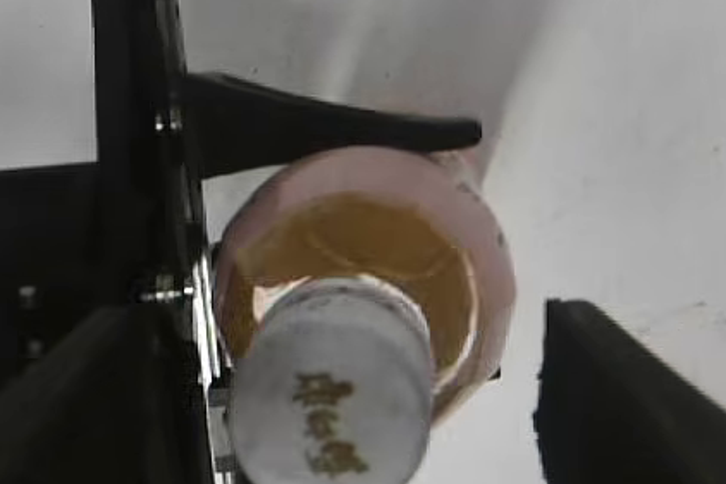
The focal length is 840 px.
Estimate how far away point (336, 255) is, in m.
0.16
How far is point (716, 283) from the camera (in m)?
0.33
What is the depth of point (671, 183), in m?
0.32
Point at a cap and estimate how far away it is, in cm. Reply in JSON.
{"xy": [331, 419], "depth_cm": 11.4}
